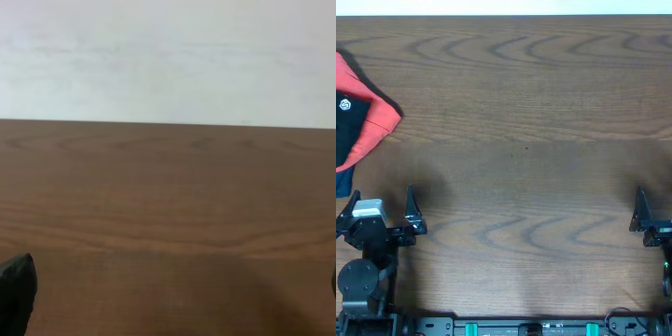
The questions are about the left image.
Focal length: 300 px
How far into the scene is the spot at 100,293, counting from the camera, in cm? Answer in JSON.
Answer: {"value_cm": 28.3}
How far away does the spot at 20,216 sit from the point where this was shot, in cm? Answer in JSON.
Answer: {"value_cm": 37.9}
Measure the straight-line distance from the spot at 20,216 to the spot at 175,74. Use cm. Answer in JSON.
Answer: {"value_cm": 34.9}
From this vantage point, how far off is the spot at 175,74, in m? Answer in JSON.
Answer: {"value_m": 0.552}
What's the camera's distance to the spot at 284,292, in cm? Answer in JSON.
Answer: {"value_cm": 27.9}
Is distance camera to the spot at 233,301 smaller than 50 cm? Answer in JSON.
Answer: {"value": true}
